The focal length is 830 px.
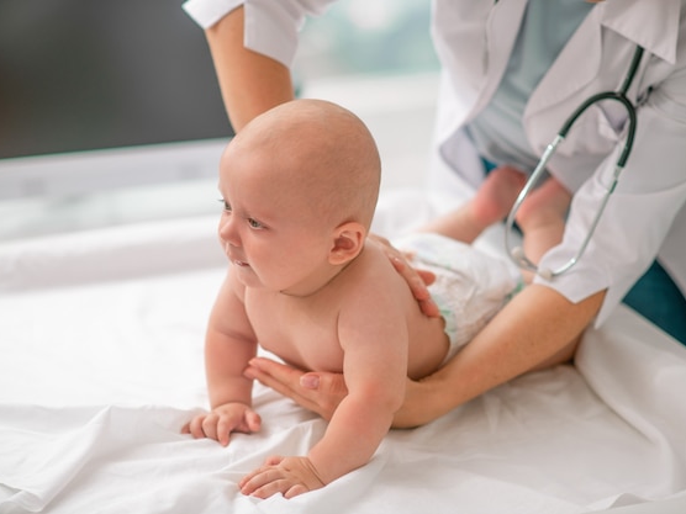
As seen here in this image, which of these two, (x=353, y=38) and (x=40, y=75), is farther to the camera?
(x=353, y=38)

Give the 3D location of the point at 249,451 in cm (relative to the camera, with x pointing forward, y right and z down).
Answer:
(114, -13, 27)

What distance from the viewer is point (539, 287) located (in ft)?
4.45

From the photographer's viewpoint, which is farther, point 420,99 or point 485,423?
point 420,99

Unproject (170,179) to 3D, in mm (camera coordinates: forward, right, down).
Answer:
(2158, -447, -202)

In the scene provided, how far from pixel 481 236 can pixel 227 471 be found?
2.99 ft

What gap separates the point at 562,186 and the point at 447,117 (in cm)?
28

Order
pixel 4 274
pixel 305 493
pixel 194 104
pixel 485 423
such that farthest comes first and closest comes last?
pixel 194 104 → pixel 4 274 → pixel 485 423 → pixel 305 493

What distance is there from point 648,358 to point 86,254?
1.12 meters

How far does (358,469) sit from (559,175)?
82cm

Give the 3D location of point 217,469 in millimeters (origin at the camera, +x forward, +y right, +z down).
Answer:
(1095, -165, 280)

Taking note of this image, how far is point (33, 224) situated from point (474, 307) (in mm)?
1319

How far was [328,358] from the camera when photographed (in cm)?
115

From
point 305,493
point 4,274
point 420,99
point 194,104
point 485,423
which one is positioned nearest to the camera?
point 305,493

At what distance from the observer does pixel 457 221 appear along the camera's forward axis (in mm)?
1692

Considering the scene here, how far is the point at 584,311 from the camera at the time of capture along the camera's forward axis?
4.44ft

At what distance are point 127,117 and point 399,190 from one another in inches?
27.1

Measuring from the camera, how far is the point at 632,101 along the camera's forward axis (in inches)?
53.5

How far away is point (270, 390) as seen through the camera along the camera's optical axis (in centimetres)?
131

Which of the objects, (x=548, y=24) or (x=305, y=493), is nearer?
(x=305, y=493)

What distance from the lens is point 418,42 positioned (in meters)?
3.26

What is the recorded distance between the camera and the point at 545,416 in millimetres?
1289

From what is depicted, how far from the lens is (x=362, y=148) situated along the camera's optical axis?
103 centimetres
